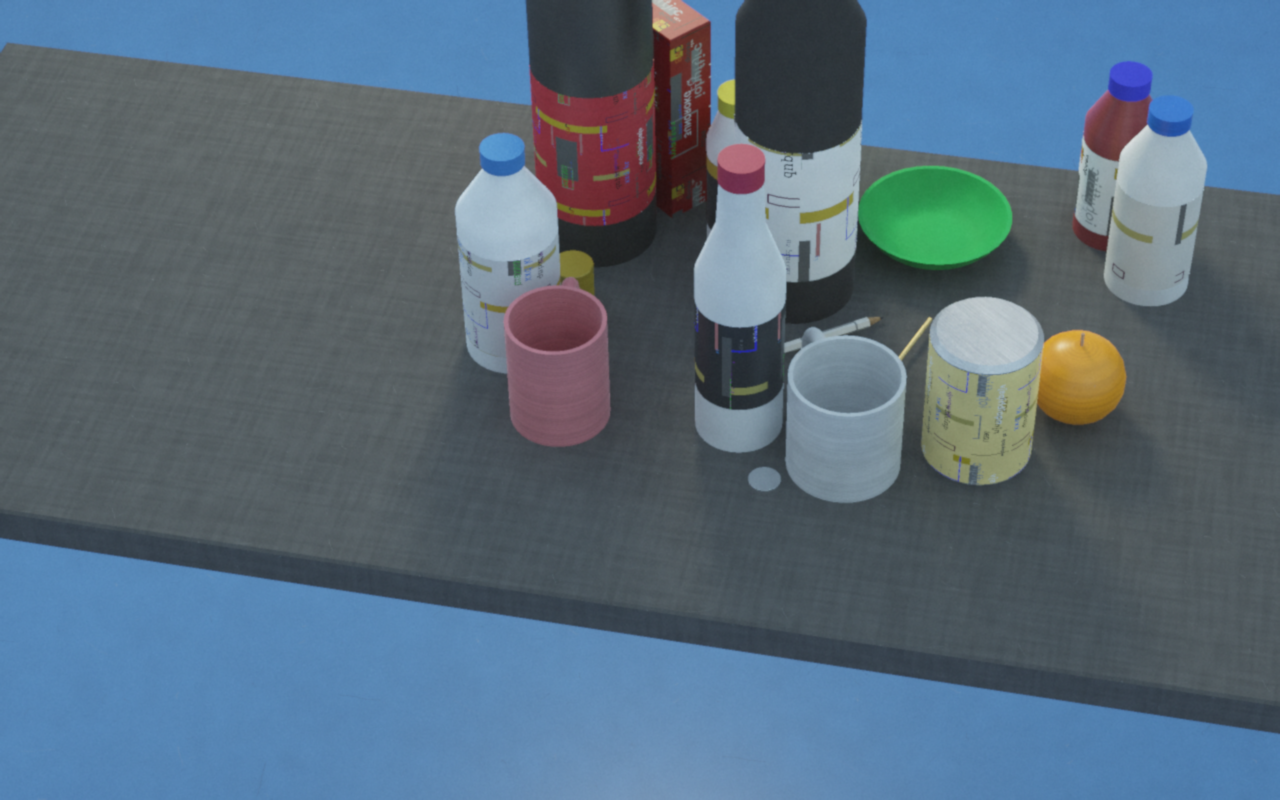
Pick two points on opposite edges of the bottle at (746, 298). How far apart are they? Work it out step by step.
Real span ≈ 5.9 cm
Edge pixels: (694, 298), (785, 298)
Span in the image = 785 − 694 = 91 px
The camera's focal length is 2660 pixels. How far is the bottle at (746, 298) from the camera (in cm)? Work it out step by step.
Distance = focal length × real span / span in the image = 2660 × 5.9 / 91 = 172.5 cm
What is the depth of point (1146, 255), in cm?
187.6
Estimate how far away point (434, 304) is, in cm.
192.3
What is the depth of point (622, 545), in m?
1.748
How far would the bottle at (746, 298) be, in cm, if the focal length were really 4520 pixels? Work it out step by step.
Distance = focal length × real span / span in the image = 4520 × 5.9 / 91 = 293.1 cm
